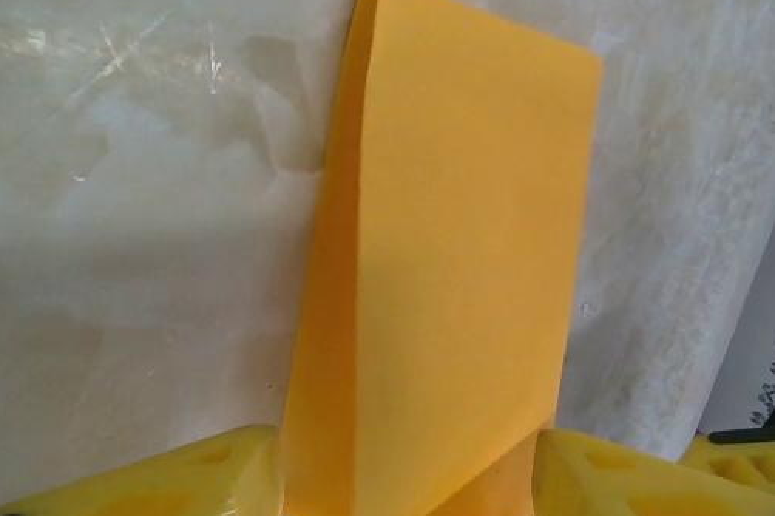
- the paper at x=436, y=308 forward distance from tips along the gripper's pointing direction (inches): 1.4
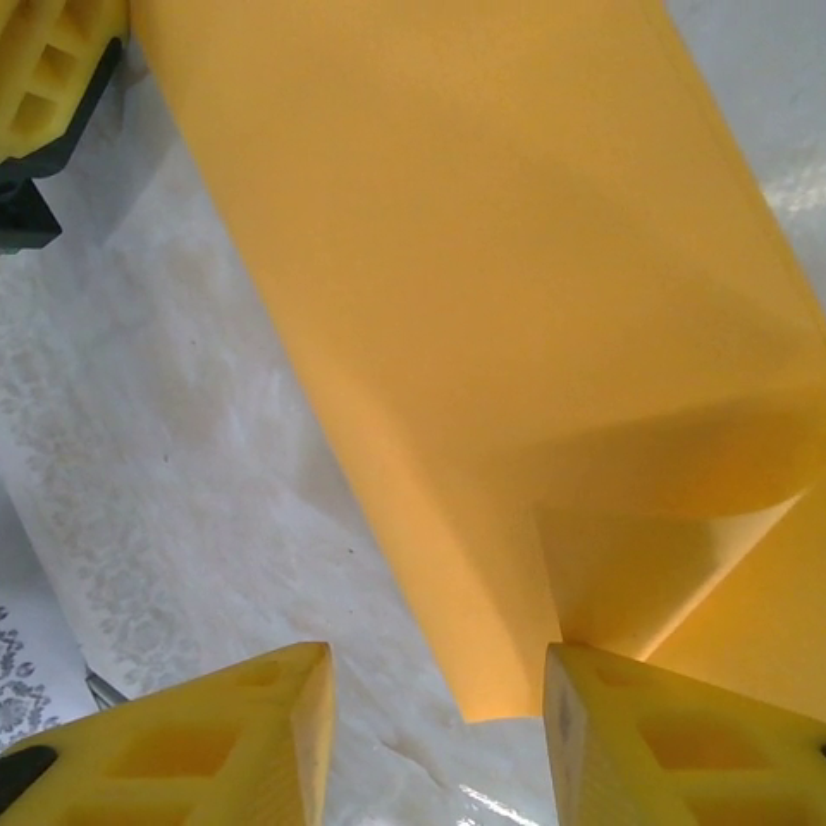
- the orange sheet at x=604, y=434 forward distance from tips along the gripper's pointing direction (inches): 0.6
